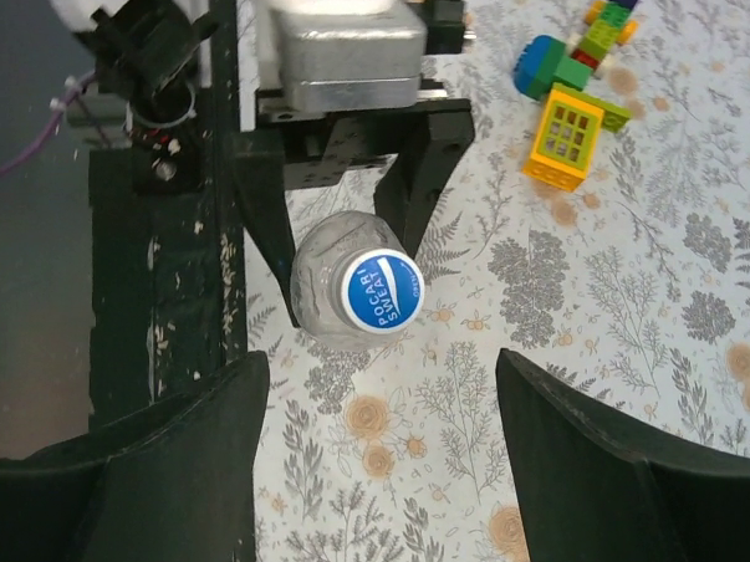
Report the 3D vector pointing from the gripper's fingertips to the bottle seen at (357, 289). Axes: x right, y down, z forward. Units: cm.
(-0.8, -2.2, 0.9)

